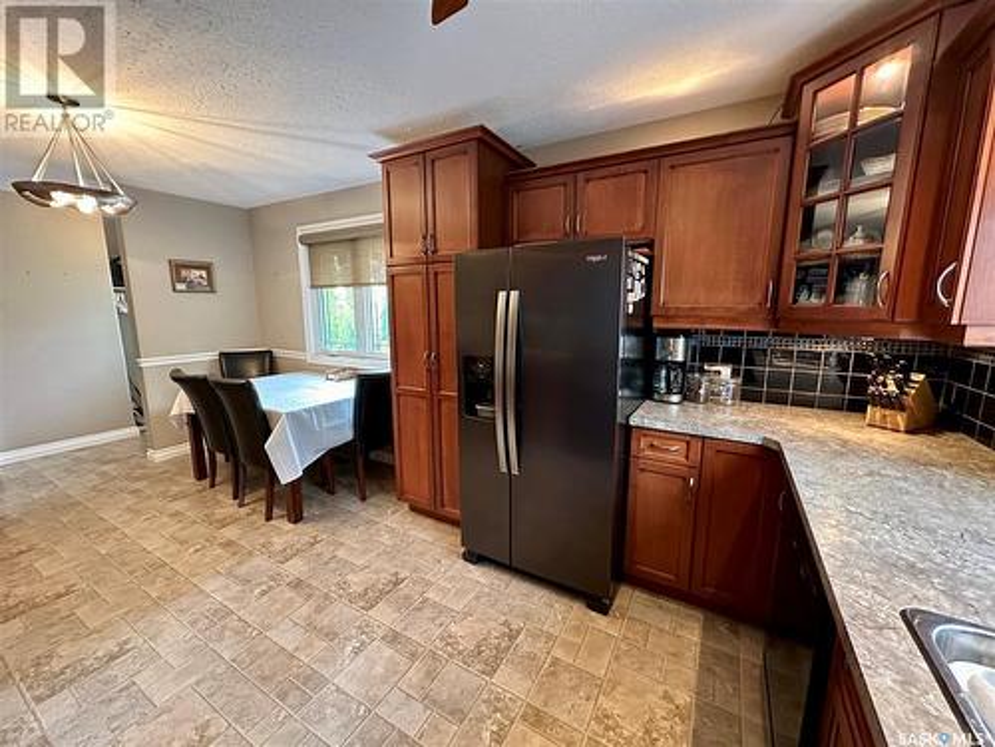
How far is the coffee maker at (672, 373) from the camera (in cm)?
222.3
